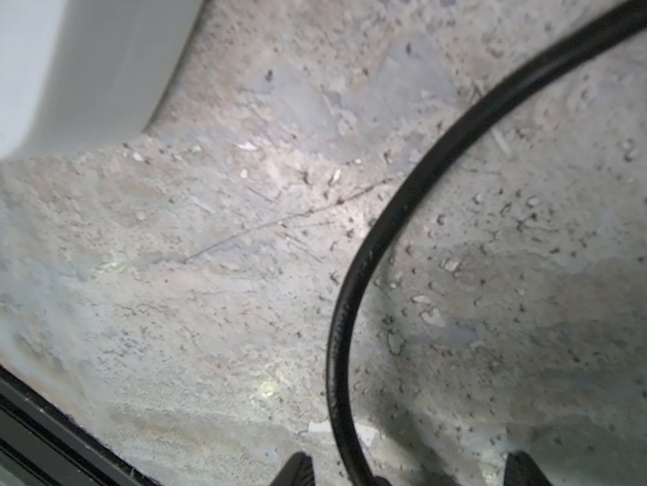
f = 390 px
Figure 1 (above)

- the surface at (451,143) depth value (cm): 7
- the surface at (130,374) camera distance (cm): 15
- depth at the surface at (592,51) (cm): 6
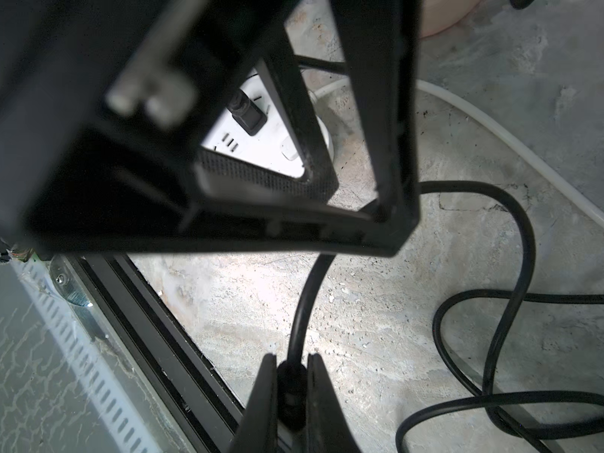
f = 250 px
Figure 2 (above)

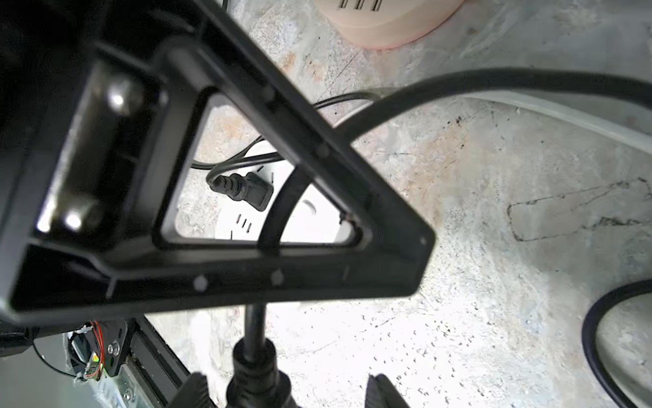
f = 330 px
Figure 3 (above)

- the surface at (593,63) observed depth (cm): 18
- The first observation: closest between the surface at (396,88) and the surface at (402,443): surface at (396,88)
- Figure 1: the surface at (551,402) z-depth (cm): 8
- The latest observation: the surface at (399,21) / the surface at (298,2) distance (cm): 11
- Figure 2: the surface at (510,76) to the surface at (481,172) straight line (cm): 7
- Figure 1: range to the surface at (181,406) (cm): 14
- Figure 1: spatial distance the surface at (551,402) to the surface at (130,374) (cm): 13
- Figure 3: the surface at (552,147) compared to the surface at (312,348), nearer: surface at (552,147)
